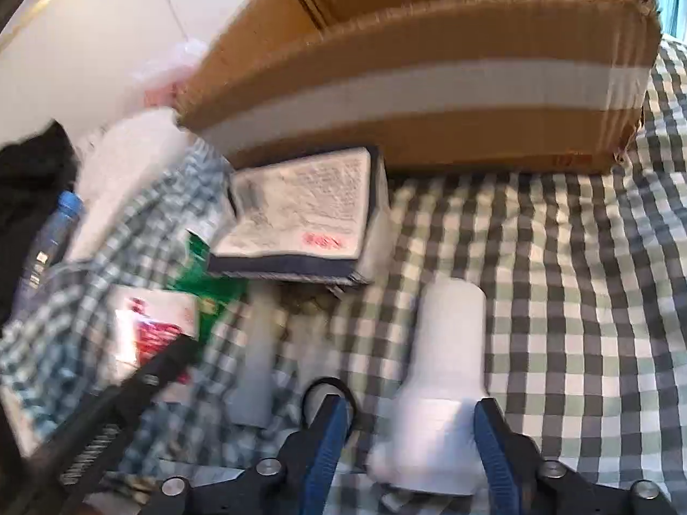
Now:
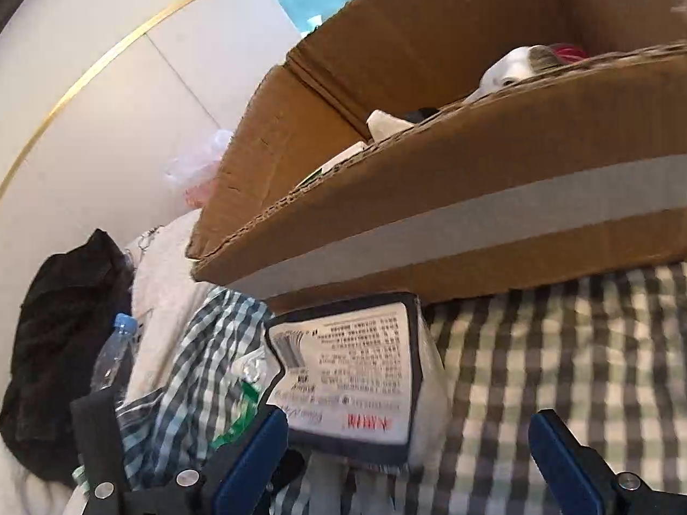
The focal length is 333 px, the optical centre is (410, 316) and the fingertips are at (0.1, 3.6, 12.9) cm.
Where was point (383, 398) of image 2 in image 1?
[339, 224]
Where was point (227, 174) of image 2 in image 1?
[221, 50]
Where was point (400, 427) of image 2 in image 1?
[352, 245]
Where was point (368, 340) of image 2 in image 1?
[331, 181]
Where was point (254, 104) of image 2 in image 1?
[254, 2]
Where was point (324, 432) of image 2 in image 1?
[279, 252]
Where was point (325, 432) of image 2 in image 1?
[280, 252]
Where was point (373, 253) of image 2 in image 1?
[357, 101]
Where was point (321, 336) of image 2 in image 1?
[286, 179]
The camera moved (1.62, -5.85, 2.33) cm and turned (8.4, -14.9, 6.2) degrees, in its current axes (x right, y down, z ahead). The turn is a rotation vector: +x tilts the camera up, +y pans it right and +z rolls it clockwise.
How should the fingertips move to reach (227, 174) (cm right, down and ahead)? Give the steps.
In image 1: (221, 50)
Lens distortion: too large to triangulate
Depth by eye ≈ 19.1 cm
Right of the camera ≈ -12.8 cm
Down from the camera ≈ -9.9 cm
Offset = (right, down, depth) − fingertips = (-12.8, -9.9, 19.1) − (0.1, 3.6, 12.9) = (-12.9, -13.5, 6.2) cm
Would the fingertips close on that exact spot? no
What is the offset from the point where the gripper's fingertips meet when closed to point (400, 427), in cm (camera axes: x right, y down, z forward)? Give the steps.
In image 1: (352, 245)
Lens distortion: small
Corrected for the turn = (352, 245) rotated by (-8.4, 14.9, -6.2) degrees = (435, 297)
Parallax in y = 297 − 427 = -130 px
Pixels from centre = 297 − 316 = -19 px
Depth = (focal length × move down − pixels from centre × move ahead) / parallax = (333 × (-5.85) − (-19) × 2.33) / (-130) = (-1948.05 − (-44.27)) / (-130) = -1903.78 / (-130) = 14.6 cm
Right of the camera ≈ -0.5 cm
Down from the camera ≈ 5.1 cm
Offset = (right, down, depth) − fingertips = (-0.5, 5.1, 14.6) − (0.1, 3.6, 12.9) = (-0.6, 1.5, 1.7) cm
Would the fingertips close on that exact spot? no
